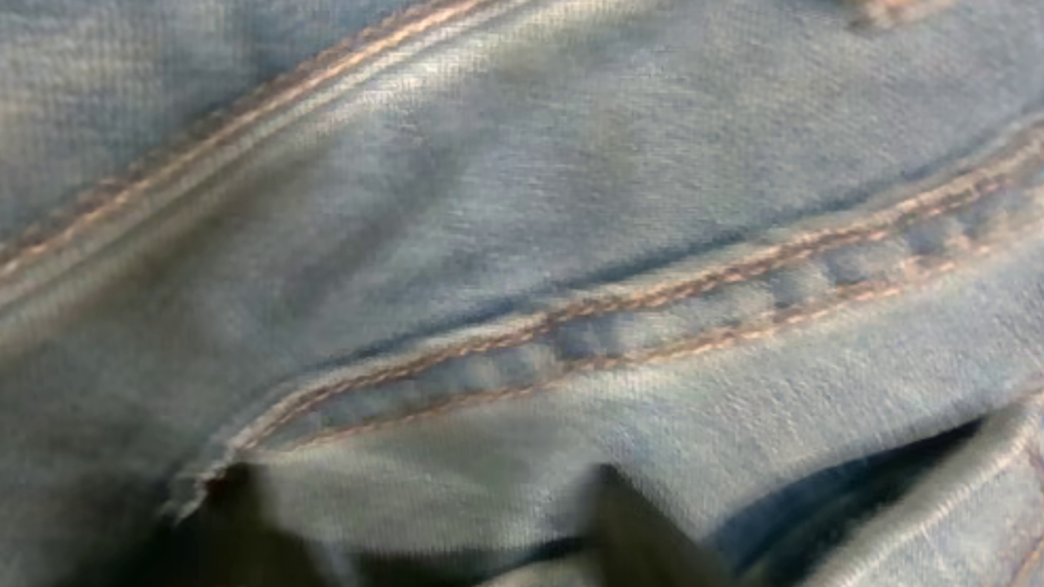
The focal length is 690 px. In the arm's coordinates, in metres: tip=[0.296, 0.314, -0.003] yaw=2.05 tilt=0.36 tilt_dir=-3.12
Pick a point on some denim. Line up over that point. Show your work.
Denim: at (389, 193)
Spot straight below the gripper: (412, 459)
Gap right in the image ≈ -0.004 m
Gap up in the image ≈ 0.042 m
Image right, in the arm's axes = (cos(yaw), sin(yaw)) = (cos(2.05), sin(2.05)) = (-0.461, 0.887)
Image up, in the arm's axes = (-sin(yaw), cos(yaw)) = (-0.887, -0.461)
Move = gap right * image right + gap up * image up = -0.004 * (-0.461, 0.887) + 0.042 * (-0.887, -0.461) = (-0.035, -0.023) m
Target = tip + move = (0.296, 0.314) + (-0.035, -0.023) = (0.261, 0.291) m
Length of the move = sqrt((-0.035)^2 + (-0.023)^2) = 0.042 m
Lined up before the move (within 0.02 m)? 0.042 >= 0.02, so no
